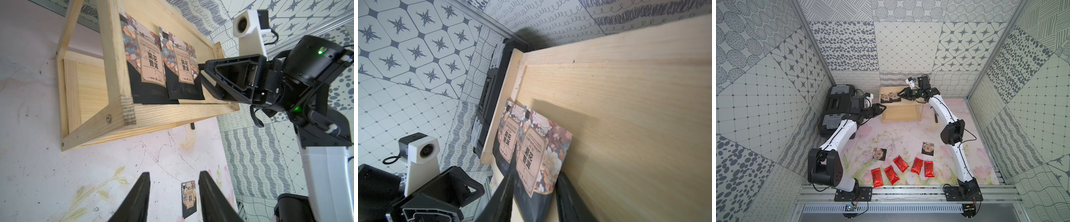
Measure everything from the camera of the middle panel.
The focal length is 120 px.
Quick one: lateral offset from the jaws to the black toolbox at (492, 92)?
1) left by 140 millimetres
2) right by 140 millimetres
1
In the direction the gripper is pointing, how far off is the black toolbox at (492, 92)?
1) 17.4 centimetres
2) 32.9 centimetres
2
